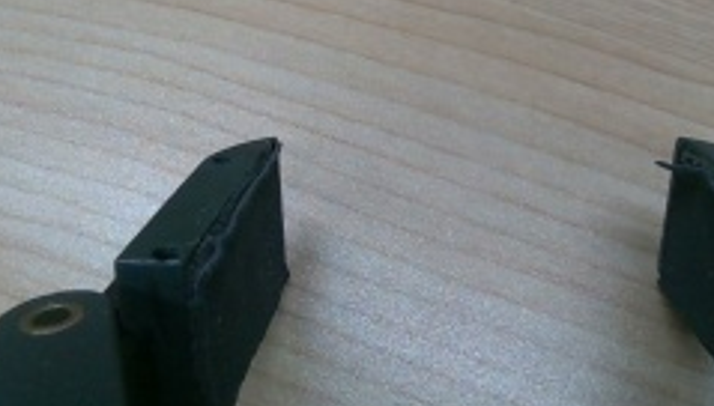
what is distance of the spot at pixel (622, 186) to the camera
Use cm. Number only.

11.4

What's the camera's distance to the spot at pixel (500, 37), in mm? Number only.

129

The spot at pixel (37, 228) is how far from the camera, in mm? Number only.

120

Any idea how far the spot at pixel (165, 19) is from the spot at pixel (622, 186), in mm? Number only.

98

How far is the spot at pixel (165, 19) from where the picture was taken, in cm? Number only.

13.7

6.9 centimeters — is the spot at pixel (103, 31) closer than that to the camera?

nope

